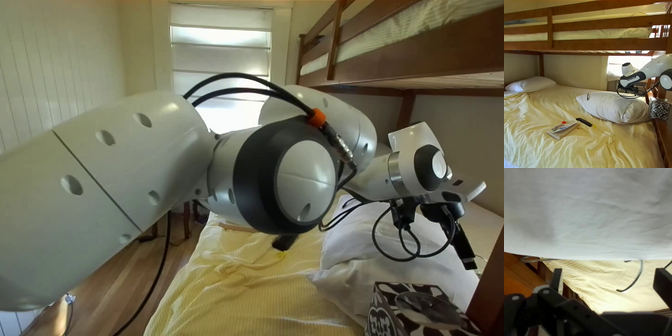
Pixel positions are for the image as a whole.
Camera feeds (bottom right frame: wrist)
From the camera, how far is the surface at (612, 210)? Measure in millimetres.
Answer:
108
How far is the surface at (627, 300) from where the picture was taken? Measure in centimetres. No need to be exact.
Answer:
67
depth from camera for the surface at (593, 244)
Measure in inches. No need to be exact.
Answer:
6
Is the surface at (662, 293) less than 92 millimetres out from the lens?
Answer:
No.
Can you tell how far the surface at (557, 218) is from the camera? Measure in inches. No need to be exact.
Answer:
4
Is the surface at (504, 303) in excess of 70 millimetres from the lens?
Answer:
Yes.
